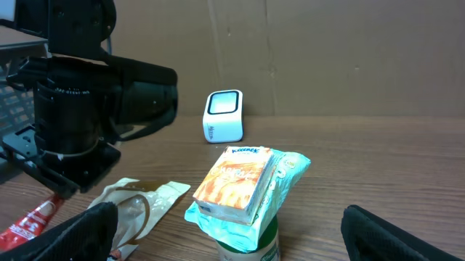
Sideways adjustment for the green-lidded jar @ (269,245)? Reply in plain English.

Just about 3.6 centimeters to the right.

Looking down the gripper's axis, how far ahead of the tips is the green-lidded jar @ (269,245)? Reply in plain English.

Approx. 8.3 centimeters.

Looking through the wrist camera, do I go up or down to face the green-lidded jar @ (269,245) head-on? Reply in plain English.

Camera frame says down.

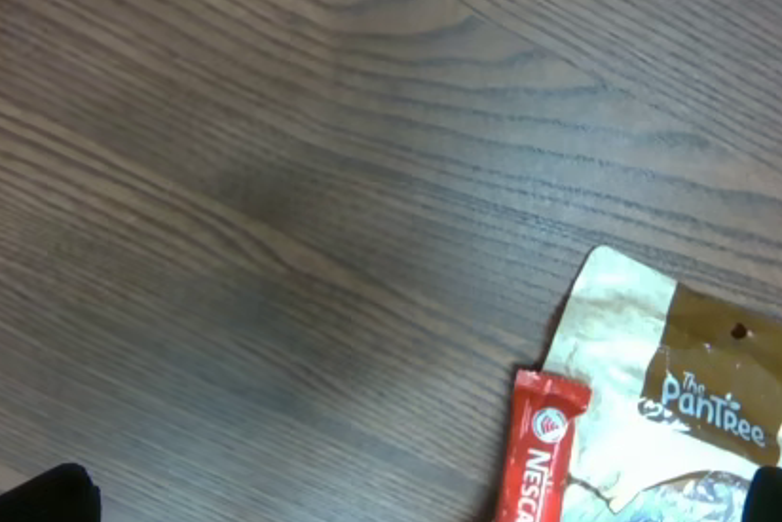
Sideways adjustment for the red Nescafe stick @ (549,395)? Reply in plain English.

Just about 6.1 centimeters to the right.

Looking down the gripper's axis, how far ahead of the tips is the red Nescafe stick @ (549,395)? Reply in plain English.

Approx. 15.5 centimeters.

